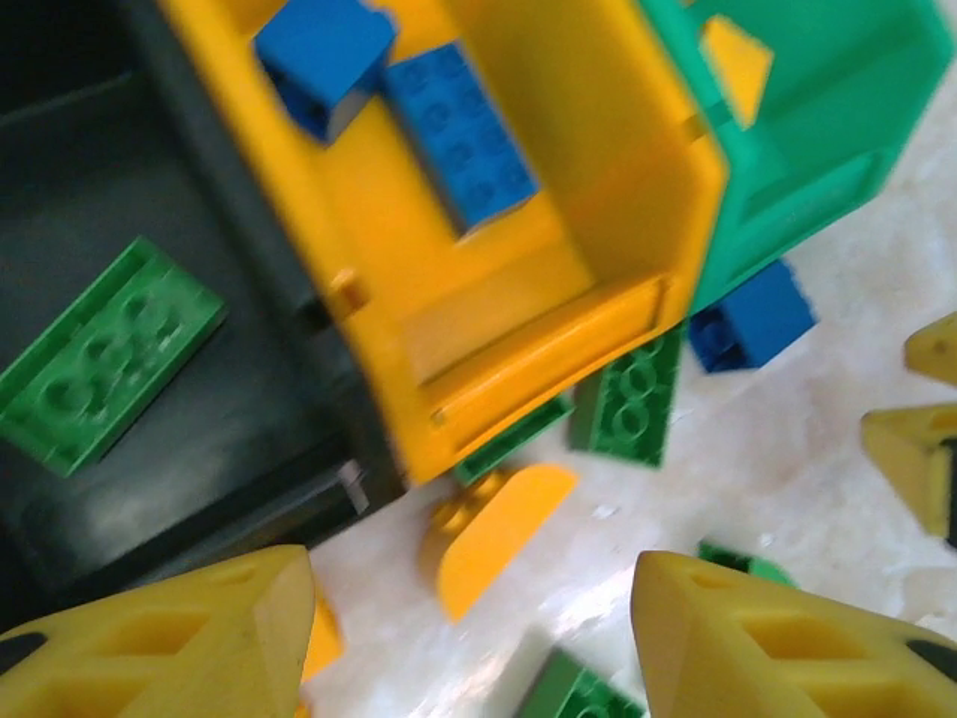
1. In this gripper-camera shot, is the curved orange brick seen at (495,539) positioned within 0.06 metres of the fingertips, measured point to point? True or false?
False
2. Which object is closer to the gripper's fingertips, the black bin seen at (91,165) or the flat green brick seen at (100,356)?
The flat green brick
